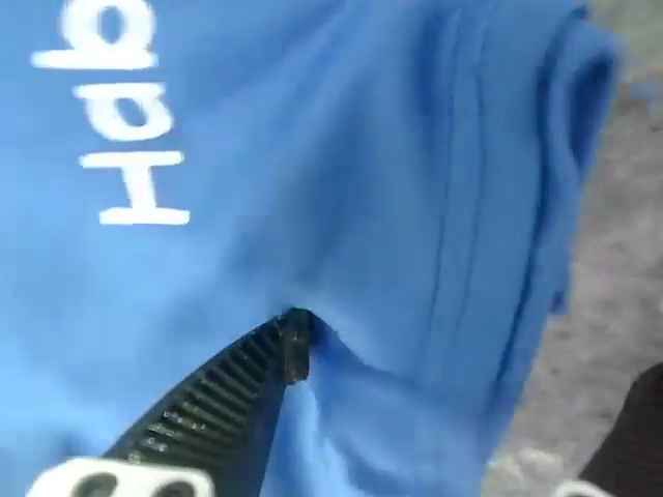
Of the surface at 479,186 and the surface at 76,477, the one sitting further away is the surface at 479,186.
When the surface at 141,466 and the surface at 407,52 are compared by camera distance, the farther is the surface at 407,52.
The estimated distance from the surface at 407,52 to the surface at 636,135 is 62 mm.
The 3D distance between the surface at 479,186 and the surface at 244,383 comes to 72 mm.
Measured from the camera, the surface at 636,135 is 117 mm away.
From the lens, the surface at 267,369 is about 107 mm away.
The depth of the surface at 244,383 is 101 mm.
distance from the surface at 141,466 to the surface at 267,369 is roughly 37 mm
